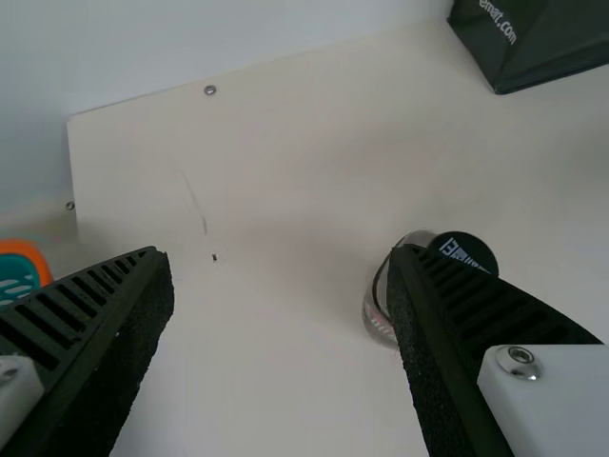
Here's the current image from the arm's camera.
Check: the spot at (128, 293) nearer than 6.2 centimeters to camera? No.
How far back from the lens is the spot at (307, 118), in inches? 16.6 inches, roughly.
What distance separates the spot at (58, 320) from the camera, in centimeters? Looks like 8.2 centimeters.
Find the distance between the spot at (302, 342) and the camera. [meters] Maybe 0.334 meters.
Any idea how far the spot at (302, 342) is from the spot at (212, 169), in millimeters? It's about 202 millimeters.
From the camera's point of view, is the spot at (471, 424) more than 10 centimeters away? No.
